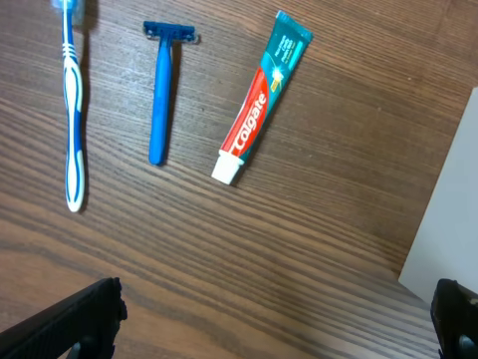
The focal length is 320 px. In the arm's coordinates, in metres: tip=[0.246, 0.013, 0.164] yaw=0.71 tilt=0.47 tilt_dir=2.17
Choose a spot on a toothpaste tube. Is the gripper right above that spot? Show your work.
Toothpaste tube: at (291, 36)
Where the gripper would land: (265, 223)
Offset right in the picture: about 0.018 m
Offset up in the picture: about 0.152 m
Picture right, in the arm's axes = (cos(yaw), sin(yaw)) = (cos(0.71), sin(0.71)) = (0.758, 0.652)
Picture up, in the arm's axes = (-sin(yaw), cos(yaw)) = (-0.652, 0.758)
Move = offset right * picture right + offset up * picture up = 0.018 * (0.758, 0.652) + 0.152 * (-0.652, 0.758) = (-0.085, 0.127) m
Goal = tip + move = (0.246, 0.013) + (-0.085, 0.127) = (0.161, 0.140) m
Distance to move = sqrt((-0.085)^2 + 0.127^2) = 0.153 m
Lined up (within 0.02 m)? 0.153 >= 0.02, so no
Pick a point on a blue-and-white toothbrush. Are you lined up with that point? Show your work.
Blue-and-white toothbrush: at (74, 176)
Where the gripper would land: (265, 223)
Offset right in the picture: about -0.153 m
Offset up in the picture: about 0.037 m
Picture right, in the arm's axes = (cos(yaw), sin(yaw)) = (cos(0.71), sin(0.71)) = (0.758, 0.652)
Picture up, in the arm's axes = (-sin(yaw), cos(yaw)) = (-0.652, 0.758)
Move = offset right * picture right + offset up * picture up = -0.153 * (0.758, 0.652) + 0.037 * (-0.652, 0.758) = (-0.140, -0.072) m
Goal = tip + move = (0.246, 0.013) + (-0.140, -0.072) = (0.106, -0.059) m
Distance to move = sqrt((-0.140)^2 + (-0.072)^2) = 0.157 m
Lined up (within 0.02 m)? 0.157 >= 0.02, so no
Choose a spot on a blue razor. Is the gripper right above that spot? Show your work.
Blue razor: at (171, 33)
Where the gripper would land: (265, 223)
Offset right in the picture: about -0.077 m
Offset up in the picture: about 0.150 m
Picture right, in the arm's axes = (cos(yaw), sin(yaw)) = (cos(0.71), sin(0.71)) = (0.758, 0.652)
Picture up, in the arm's axes = (-sin(yaw), cos(yaw)) = (-0.652, 0.758)
Move = offset right * picture right + offset up * picture up = -0.077 * (0.758, 0.652) + 0.150 * (-0.652, 0.758) = (-0.156, 0.063) m
Goal = tip + move = (0.246, 0.013) + (-0.156, 0.063) = (0.090, 0.076) m
Distance to move = sqrt((-0.156)^2 + 0.063^2) = 0.168 m
Lined up (within 0.02 m)? 0.168 >= 0.02, so no
